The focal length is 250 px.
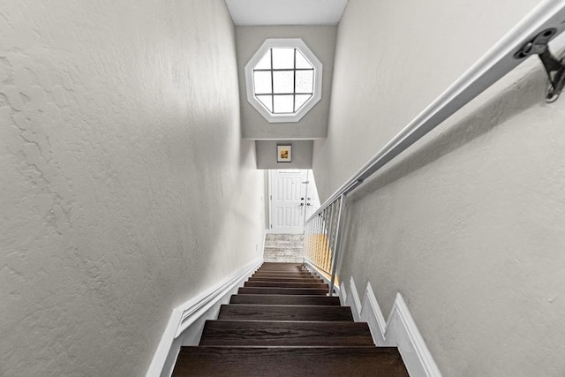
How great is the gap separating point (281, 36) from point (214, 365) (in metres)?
3.06

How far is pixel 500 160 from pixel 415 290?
0.50m

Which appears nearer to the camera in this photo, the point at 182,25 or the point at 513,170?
the point at 513,170

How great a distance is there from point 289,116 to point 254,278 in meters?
2.18

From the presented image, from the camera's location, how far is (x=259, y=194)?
4.89 m

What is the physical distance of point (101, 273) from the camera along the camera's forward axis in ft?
1.82

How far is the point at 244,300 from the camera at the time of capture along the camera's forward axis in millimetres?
1850

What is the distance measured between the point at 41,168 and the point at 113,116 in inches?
8.8

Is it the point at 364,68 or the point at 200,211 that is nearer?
the point at 200,211

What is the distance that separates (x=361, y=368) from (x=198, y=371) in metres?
0.56

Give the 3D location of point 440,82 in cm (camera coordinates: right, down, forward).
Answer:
(49, -33, 77)

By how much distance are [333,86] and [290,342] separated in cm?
272

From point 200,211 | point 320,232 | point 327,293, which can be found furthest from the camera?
point 320,232

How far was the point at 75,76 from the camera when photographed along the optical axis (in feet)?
1.55

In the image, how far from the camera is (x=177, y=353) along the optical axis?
35.8 inches

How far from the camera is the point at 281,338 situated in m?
1.14

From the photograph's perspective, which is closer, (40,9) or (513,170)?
(40,9)

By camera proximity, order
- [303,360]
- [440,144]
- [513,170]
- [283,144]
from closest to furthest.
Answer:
[513,170]
[440,144]
[303,360]
[283,144]

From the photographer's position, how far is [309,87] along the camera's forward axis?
3320 mm

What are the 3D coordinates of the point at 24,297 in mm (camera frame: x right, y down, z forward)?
(-396, 168, 384)

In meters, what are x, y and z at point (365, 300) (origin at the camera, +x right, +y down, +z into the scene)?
(0.42, 0.57, 1.28)

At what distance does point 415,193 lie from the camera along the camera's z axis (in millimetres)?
866

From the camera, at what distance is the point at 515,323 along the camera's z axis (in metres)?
0.49
